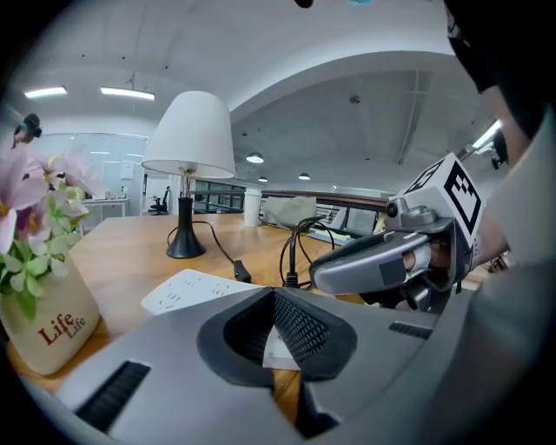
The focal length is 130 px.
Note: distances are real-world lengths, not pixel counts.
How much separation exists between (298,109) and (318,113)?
440 mm

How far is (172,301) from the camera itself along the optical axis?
4.24 inches

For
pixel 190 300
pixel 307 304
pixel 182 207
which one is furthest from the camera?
pixel 182 207

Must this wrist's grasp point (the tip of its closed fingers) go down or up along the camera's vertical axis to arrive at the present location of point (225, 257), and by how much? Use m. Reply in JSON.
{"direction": "down", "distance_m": 0.029}

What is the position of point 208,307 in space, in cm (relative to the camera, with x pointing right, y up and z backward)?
(-3.9, -5.0, -6.5)

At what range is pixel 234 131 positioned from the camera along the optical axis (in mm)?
3507

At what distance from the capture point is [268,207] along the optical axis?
2.536ft

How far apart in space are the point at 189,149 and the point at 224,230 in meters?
0.38

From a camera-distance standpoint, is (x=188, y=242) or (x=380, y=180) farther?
(x=380, y=180)

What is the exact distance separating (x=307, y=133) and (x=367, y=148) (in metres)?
1.80

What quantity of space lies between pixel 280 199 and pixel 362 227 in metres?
5.38

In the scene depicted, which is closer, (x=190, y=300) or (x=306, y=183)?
(x=190, y=300)

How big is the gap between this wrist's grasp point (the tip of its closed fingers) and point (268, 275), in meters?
0.14

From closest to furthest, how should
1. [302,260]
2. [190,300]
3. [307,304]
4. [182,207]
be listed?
[307,304], [190,300], [182,207], [302,260]

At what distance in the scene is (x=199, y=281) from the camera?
0.15m

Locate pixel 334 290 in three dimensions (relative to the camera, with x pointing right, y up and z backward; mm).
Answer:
(49, -56, -95)

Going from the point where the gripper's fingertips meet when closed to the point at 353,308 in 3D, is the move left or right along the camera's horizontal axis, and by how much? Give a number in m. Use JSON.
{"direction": "right", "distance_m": 0.036}

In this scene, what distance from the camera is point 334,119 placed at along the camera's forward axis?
2.33 m

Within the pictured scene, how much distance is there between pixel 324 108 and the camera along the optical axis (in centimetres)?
206.5

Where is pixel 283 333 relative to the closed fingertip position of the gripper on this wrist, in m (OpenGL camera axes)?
(-0.001, -0.031, 0.027)

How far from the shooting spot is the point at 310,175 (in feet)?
18.54

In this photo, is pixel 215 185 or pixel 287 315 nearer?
pixel 287 315

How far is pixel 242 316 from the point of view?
0.07 metres

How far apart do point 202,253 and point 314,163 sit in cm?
560.8

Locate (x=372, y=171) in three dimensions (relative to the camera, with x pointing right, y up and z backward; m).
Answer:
(3.565, 1.894, -3.977)

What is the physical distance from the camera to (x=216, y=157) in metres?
0.21

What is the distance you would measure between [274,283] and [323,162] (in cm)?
540.0
